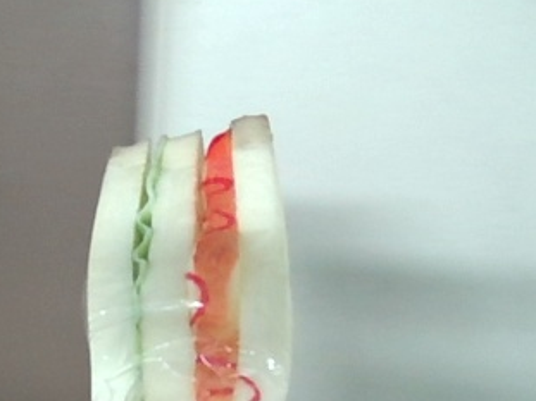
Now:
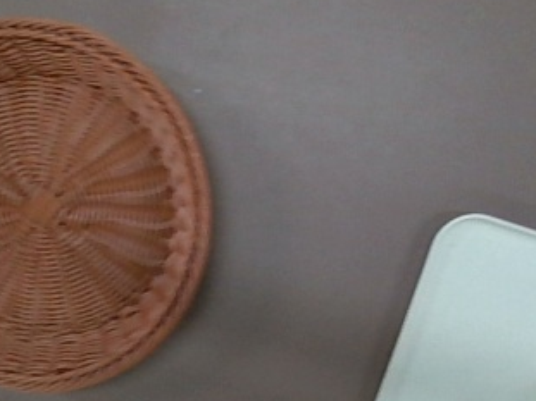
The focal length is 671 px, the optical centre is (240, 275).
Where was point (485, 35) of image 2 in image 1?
out of view
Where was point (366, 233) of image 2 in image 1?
[56, 16]
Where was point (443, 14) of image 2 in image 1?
out of view
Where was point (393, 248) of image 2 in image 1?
[104, 30]
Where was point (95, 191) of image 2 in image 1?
out of view
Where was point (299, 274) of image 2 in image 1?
out of view
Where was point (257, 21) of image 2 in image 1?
out of view
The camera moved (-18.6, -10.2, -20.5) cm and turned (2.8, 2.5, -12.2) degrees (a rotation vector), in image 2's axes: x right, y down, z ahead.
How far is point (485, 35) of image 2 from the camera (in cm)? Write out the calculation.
Match in image 1: out of view, so can't triangulate
Depth ~ 52.2 cm
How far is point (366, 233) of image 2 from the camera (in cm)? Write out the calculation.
Match in image 1: (56, 16)
Lens distortion: small
Corrected for the turn = (56, 16) rotated by (-2.8, -2.5, 12.2) degrees = (83, 15)
Parallax in x = 83 - 366 = -283 px
Pixels from centre = 83 - 240 = -157 px
Depth = (focal length * move right - pixels from centre * move ahead) / parallax = (671 * (-18.6) - (-157) * (-20.5)) / (-283) = (-12480.6 - 3218.5) / (-283) = -15699.1 / (-283) = 55.5 cm
